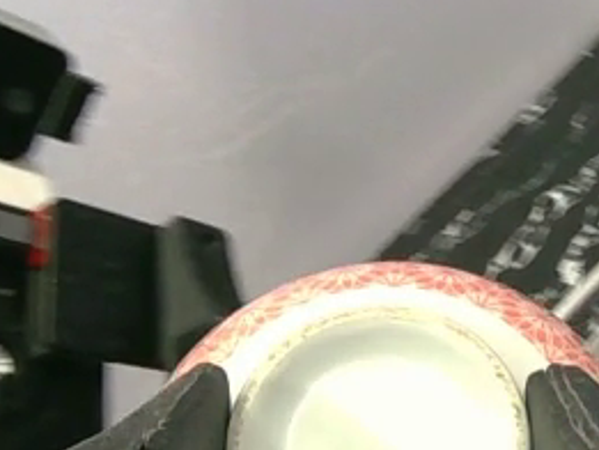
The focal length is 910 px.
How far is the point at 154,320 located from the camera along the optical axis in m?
0.29

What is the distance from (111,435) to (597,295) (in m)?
0.49

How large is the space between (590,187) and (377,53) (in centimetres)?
19.8

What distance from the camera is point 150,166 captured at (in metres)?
0.68

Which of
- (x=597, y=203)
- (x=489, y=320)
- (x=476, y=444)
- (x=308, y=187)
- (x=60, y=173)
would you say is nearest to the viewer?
(x=476, y=444)

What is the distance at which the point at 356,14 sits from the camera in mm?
695

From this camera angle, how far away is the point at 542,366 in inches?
5.78

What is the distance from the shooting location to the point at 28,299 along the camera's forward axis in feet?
0.90

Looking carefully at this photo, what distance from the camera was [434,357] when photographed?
0.14 m

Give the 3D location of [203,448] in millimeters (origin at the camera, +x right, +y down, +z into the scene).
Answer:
(-13, 32, 129)

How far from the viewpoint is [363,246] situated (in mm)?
747

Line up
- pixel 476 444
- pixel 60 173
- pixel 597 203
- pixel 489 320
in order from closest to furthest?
pixel 476 444 → pixel 489 320 → pixel 597 203 → pixel 60 173

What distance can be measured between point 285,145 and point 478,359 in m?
0.58

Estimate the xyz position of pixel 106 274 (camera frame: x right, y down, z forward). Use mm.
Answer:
(-58, 16, 290)

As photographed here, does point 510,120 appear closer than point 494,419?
No

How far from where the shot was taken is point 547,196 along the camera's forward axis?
65.4 centimetres

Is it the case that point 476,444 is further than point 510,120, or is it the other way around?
point 510,120

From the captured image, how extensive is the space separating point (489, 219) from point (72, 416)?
45.9cm

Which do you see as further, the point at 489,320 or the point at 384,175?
the point at 384,175

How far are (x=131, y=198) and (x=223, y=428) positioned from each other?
21.79 inches

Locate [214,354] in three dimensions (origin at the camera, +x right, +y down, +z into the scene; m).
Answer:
(-0.014, 0.022, 0.154)

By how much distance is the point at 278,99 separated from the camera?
69.6 centimetres

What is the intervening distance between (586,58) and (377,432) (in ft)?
2.22
